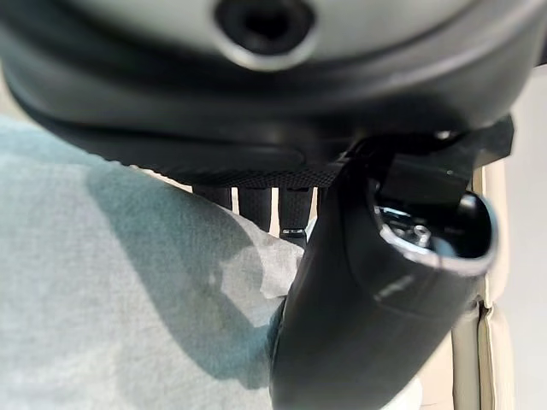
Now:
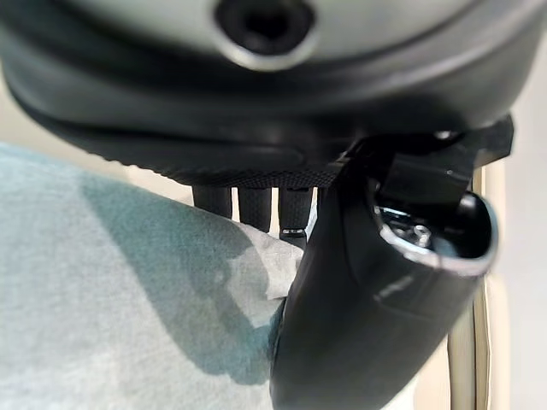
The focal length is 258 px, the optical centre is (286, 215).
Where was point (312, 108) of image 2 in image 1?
on the gripper
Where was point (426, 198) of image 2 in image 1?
on the gripper
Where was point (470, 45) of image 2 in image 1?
on the gripper
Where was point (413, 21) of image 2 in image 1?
on the gripper
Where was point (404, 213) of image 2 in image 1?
on the gripper
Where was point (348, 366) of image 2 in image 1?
on the gripper
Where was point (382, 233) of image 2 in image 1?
on the gripper
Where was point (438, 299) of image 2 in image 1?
on the gripper
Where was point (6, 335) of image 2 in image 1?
out of view
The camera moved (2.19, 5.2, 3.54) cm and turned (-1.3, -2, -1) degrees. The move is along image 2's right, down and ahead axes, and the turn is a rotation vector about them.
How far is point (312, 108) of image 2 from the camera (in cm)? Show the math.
Match in image 1: it moves with the camera, so can't triangulate
Depth by eye ~ 5.1 cm
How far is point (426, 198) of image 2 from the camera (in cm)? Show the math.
Match in image 1: it moves with the camera, so can't triangulate
Depth by eye ~ 6.4 cm
